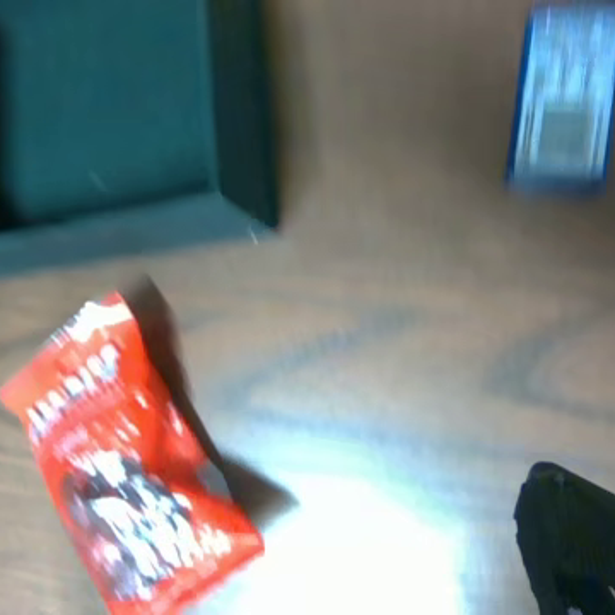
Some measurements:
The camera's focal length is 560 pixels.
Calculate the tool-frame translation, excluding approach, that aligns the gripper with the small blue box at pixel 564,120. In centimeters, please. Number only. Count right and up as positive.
13.7, 4.5
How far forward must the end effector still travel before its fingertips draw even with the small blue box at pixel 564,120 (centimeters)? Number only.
17.9
